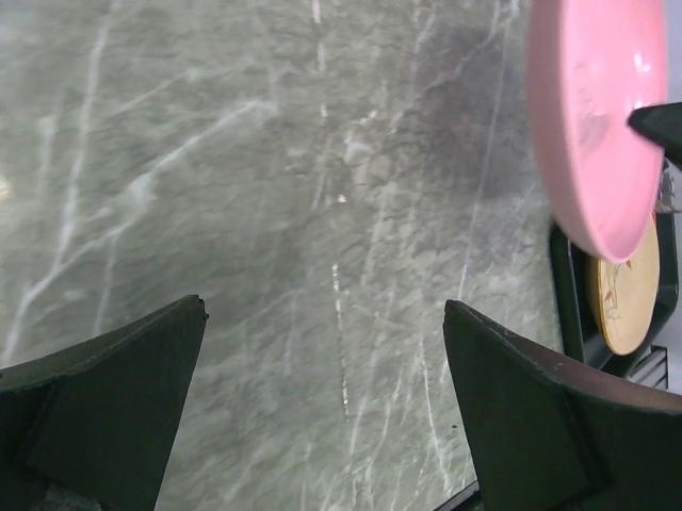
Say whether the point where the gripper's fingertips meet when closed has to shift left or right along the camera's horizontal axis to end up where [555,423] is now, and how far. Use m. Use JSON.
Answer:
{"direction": "right", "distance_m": 0.043}

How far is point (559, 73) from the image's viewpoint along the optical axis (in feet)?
0.555

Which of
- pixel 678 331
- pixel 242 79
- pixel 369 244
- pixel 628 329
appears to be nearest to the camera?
pixel 242 79

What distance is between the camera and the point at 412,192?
1.023ft

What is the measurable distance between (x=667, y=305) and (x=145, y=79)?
29.10 inches

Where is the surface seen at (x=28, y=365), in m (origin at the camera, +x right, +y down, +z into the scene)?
(-0.064, 0.022, 0.084)

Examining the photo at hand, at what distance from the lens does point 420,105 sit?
31.4 centimetres

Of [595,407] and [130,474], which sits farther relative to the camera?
[130,474]

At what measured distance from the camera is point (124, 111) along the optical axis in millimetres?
194

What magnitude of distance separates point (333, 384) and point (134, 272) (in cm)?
14.1

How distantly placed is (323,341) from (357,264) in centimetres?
5.6

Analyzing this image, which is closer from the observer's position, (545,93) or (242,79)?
(545,93)

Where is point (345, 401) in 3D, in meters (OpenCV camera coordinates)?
(0.004, 0.096, 0.279)

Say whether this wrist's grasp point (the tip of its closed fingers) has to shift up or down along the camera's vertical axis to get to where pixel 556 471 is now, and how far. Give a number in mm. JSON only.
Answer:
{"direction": "down", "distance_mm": 19}

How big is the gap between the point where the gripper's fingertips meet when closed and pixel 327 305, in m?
0.119

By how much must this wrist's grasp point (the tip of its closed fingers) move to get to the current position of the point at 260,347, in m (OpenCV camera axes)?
(-0.040, 0.034, 0.091)

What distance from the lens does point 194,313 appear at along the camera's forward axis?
0.457 ft

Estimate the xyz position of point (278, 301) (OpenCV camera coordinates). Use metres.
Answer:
(-0.036, 0.026, 0.246)

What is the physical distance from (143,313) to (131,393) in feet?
0.372

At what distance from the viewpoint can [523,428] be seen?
0.083 meters

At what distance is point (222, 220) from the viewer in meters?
0.224

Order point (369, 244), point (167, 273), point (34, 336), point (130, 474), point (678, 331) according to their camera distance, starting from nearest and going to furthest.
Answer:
point (130, 474) < point (34, 336) < point (167, 273) < point (369, 244) < point (678, 331)

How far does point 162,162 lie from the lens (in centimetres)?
20.5

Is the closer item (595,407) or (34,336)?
(595,407)

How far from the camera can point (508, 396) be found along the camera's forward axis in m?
0.091

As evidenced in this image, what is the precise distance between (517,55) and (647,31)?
12.6cm

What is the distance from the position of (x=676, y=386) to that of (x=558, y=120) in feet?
2.444
